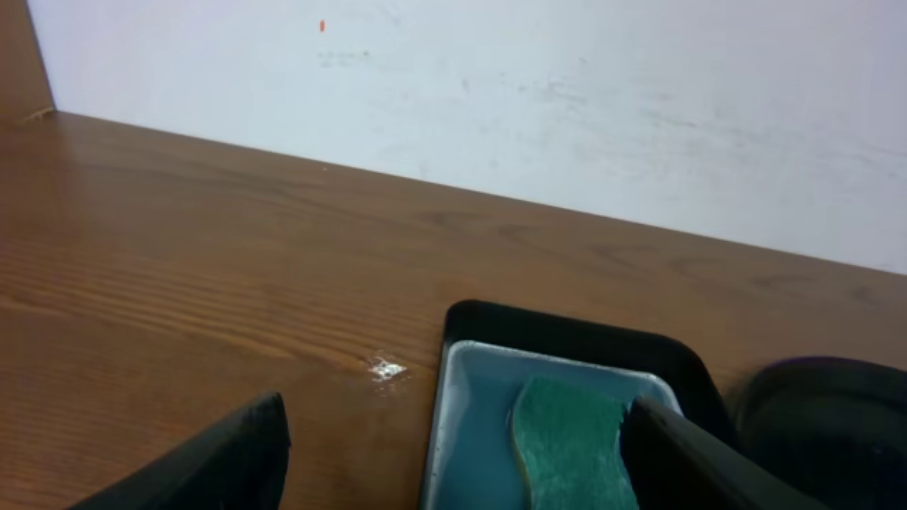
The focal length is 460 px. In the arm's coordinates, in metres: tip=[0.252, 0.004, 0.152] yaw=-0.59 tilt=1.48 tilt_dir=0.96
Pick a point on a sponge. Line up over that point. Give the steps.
Sponge: pixel (574, 439)
Spot straight below the gripper: below the image
Offset right in the image ~ 0.093 m
Offset up in the image ~ 0.106 m
Image right, in the arm's axes = (cos(yaw), sin(yaw)) = (cos(-0.59), sin(-0.59)) = (0.831, -0.556)
Image up, in the arm's axes = (-sin(yaw), cos(yaw)) = (0.556, 0.831)
Move = offset right * image right + offset up * image up = 0.093 * (0.831, -0.556) + 0.106 * (0.556, 0.831) = (0.136, 0.036) m
Goal = tip + move = (0.252, 0.004) + (0.136, 0.036) = (0.388, 0.040) m
Distance to move = sqrt(0.136**2 + 0.036**2) = 0.141 m
Already lined up (within 0.02 m)? 0.141 >= 0.02, so no
